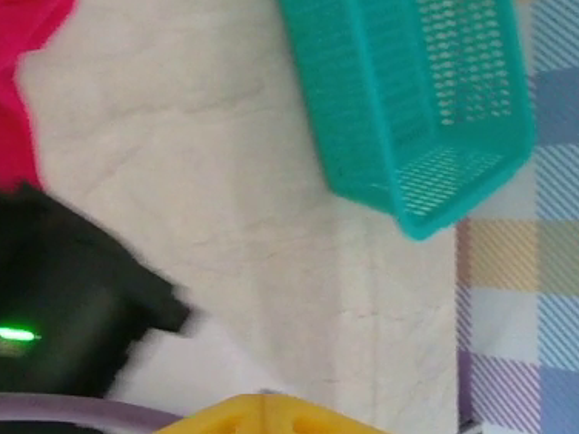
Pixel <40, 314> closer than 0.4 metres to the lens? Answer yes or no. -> Yes
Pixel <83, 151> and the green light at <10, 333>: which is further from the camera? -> pixel <83, 151>
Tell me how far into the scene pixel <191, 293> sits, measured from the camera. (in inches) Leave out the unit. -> 18.9
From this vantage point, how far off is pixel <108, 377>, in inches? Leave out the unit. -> 7.3
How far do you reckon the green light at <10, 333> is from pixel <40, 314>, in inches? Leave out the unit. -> 0.4
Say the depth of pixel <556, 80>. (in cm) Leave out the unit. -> 71.7
